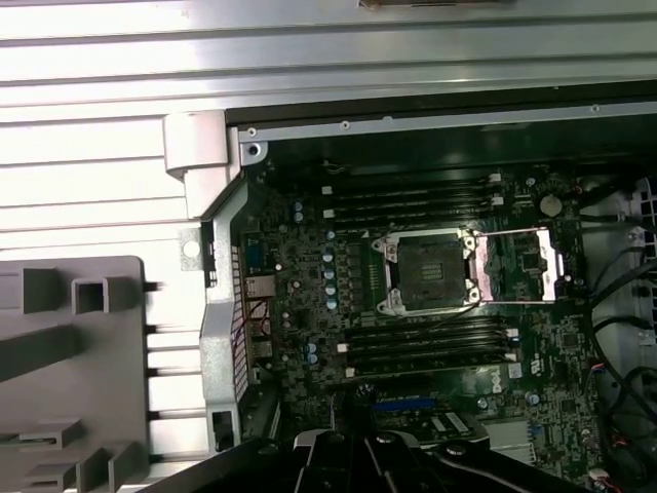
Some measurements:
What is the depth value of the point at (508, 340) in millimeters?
356
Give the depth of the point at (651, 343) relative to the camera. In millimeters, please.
377
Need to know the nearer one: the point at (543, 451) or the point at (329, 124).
point at (329, 124)
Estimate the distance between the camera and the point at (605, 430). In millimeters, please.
364
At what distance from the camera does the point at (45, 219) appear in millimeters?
381
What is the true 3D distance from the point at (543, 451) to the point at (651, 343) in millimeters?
144
